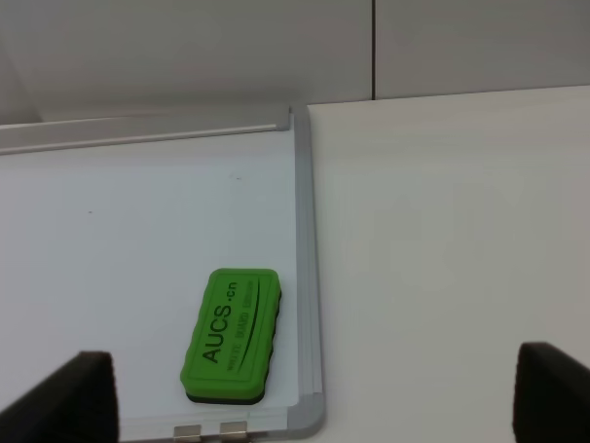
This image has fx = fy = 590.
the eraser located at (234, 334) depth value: 42.3 centimeters
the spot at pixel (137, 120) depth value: 68.0 centimeters
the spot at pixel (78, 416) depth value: 10.1 centimeters
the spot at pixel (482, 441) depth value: 38.1 centimeters
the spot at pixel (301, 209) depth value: 54.9 centimeters
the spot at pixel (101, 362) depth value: 11.1 centimeters
